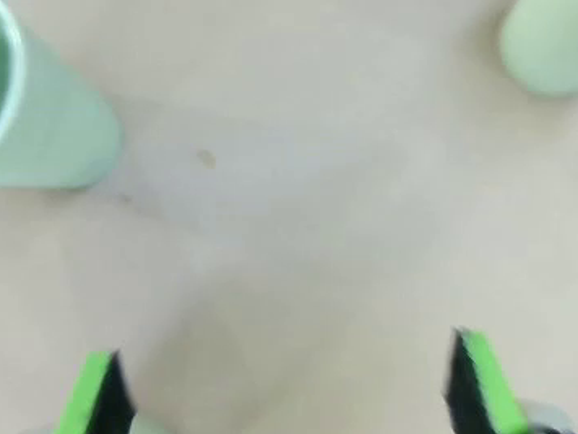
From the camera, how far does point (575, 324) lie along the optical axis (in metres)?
0.36

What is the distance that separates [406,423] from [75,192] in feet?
0.86

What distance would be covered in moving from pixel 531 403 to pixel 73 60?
0.39m

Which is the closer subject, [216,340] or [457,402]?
[457,402]

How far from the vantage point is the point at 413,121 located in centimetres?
36.2

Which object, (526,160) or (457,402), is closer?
(457,402)

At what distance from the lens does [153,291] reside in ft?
1.20

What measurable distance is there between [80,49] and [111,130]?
2.97 inches

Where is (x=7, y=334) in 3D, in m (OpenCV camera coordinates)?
(-0.193, 0.083, 0.370)

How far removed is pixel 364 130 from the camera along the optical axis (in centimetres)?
36.3

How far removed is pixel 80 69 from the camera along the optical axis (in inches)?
14.67

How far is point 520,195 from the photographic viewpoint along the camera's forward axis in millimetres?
359

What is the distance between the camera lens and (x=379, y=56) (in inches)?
14.32

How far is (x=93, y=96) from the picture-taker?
12.39 inches

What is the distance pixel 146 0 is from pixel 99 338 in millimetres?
229

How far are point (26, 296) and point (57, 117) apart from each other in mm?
168

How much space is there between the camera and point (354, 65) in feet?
1.19

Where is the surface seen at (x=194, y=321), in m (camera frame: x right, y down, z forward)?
(-0.059, 0.066, 0.366)

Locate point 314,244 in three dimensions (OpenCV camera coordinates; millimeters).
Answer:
(16, 17, 363)

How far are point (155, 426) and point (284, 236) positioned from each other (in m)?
0.15
